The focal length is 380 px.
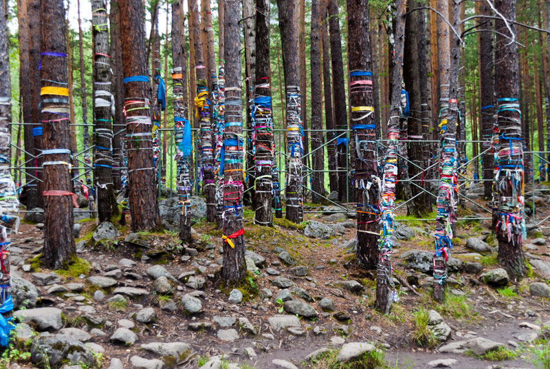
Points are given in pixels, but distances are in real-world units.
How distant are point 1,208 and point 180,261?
319 cm

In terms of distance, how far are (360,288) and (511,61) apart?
480cm

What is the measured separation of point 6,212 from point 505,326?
632cm

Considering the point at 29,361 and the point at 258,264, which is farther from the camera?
the point at 258,264

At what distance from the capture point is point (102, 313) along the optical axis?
4496mm

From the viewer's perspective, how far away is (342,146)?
41.9ft

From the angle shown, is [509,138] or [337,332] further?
[509,138]

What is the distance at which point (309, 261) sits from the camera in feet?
23.4

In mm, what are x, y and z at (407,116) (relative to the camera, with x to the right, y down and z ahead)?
(3625, -1873, 10422)

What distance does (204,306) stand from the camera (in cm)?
501

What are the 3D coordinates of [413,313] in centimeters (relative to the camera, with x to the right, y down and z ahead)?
(196, 183, 539)

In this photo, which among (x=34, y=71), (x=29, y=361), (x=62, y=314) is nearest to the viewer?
(x=29, y=361)

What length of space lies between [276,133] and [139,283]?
26.9 m

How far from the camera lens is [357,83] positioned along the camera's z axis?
19.2 ft

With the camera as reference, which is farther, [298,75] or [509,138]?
[298,75]

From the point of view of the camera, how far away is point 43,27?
16.7ft

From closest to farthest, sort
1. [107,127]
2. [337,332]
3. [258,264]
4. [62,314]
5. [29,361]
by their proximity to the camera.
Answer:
[29,361] → [62,314] → [337,332] → [258,264] → [107,127]

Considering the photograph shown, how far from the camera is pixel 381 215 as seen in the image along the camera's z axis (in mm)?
5355

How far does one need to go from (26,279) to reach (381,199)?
4.72m

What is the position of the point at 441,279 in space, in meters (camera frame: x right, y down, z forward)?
(2.51, 1.42, 5.72)

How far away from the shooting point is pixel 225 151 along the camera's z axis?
5391mm

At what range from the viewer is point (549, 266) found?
7117mm

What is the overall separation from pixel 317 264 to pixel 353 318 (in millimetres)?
1815
